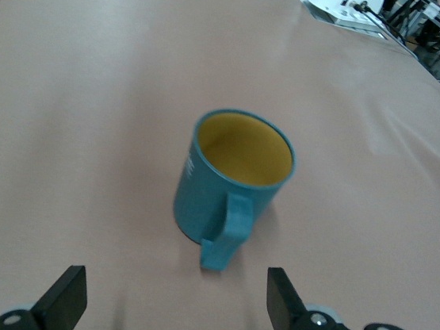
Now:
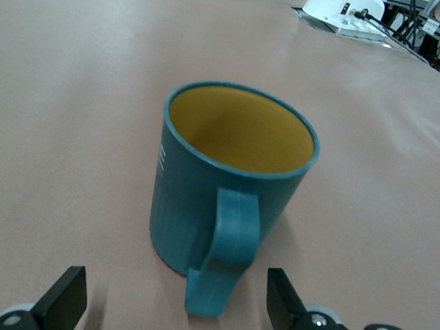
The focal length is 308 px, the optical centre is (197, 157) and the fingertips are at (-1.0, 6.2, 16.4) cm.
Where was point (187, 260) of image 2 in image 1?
[201, 233]
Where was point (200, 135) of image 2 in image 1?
[213, 145]
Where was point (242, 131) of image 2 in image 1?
[245, 143]
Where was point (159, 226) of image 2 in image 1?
[183, 210]
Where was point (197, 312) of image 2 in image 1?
[209, 266]
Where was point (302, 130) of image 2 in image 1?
[286, 149]
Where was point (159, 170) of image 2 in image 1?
[186, 173]
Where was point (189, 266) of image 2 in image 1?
[202, 237]
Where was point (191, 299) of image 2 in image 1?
[205, 258]
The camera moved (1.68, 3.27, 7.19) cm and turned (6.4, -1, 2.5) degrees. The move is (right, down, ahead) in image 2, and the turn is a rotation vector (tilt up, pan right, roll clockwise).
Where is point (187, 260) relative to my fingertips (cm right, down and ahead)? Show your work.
Match in image 1: (201, 233)
Lens distortion: small
With the camera's turn undone = (201, 233) rotated by (-6.4, 1, -2.5) degrees = (211, 270)
Shift in x = 211 - 187 = 24 px
Pixels from centre = 211 - 197 = 14 px
Depth = (focal length * move right - pixels from centre * move ahead) / shift = (308 * 1.68 - 14 * 7.19) / 24 = (517.44 - 100.66) / 24 = 416.78 / 24 = 17.4 cm
Right of the camera = (x - centre x) * depth / focal length = (187 - 197) * 17.4 / 308 = -0.6 cm
Down from the camera = (y - centre y) * depth / focal length = (260 - 157) * 17.4 / 308 = 5.8 cm
From the fingertips = (right, down, depth) - fingertips = (-0.6, 5.8, 17.4) - (-1.0, 6.2, 16.4) = (0.4, -0.4, 1.0) cm
Between the fingers? maybe
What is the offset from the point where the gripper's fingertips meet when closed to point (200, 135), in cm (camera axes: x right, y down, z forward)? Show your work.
Match in image 1: (213, 145)
Lens distortion: small
With the camera's turn undone = (213, 145) rotated by (-6.4, 1, -2.5) degrees = (219, 179)
Shift in y = 179 - 135 = 44 px
Pixels from centre = 179 - 157 = 22 px
Depth = (focal length * move down - pixels from centre * move ahead) / shift = (308 * 3.27 - 22 * 7.19) / 44 = (1007.16 - 158.18) / 44 = 848.98 / 44 = 19.3 cm
Right of the camera = (x - centre x) * depth / focal length = (200 - 197) * 19.3 / 308 = 0.2 cm
Down from the camera = (y - centre y) * depth / focal length = (135 - 157) * 19.3 / 308 = -1.4 cm
From the fingertips = (right, down, depth) - fingertips = (0.2, -1.4, 19.3) - (-1.0, 6.2, 16.4) = (1.2, -7.6, 2.9) cm
Between the fingers? no
